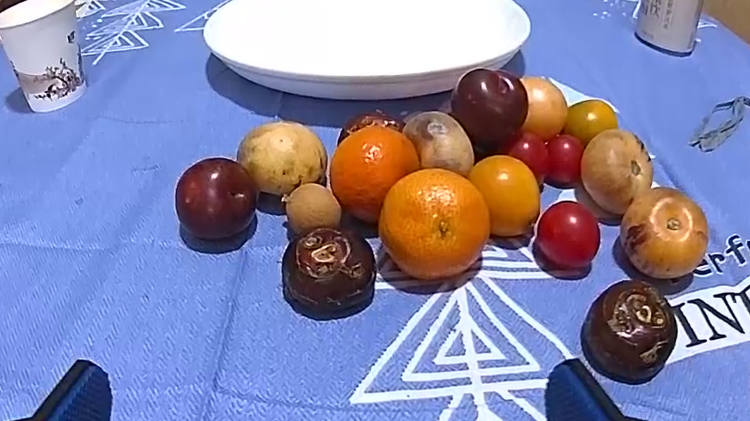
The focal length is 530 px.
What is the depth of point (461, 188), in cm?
21.6
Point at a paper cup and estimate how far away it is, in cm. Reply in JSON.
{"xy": [35, 30], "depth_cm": 33.5}
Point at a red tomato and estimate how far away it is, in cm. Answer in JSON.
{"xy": [567, 232], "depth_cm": 21.9}
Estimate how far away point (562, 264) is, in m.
0.223
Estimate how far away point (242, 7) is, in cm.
44.2
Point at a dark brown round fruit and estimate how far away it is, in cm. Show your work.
Position in the image: (213, 197)
Edge pixels: (216, 157), (216, 239)
Span in pixels = 239 - 157 = 82 px
Physical span ≈ 3.9 cm
Depth = focal length * physical span / span in pixels = 530 * 3.9 / 82 = 25.2 cm
